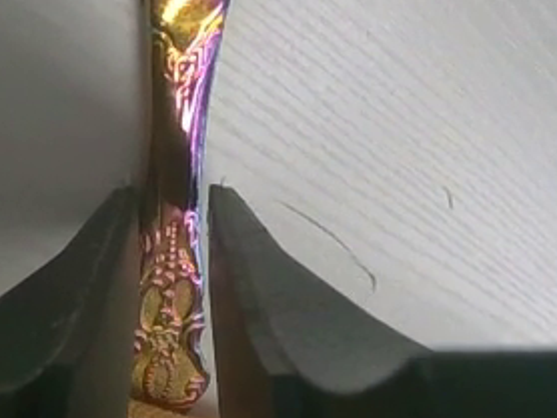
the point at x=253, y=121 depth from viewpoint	15 centimetres.
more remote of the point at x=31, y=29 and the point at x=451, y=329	The point at x=451, y=329.
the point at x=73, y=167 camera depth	14 centimetres.
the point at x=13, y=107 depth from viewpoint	12 centimetres.
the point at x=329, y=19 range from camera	14 centimetres.
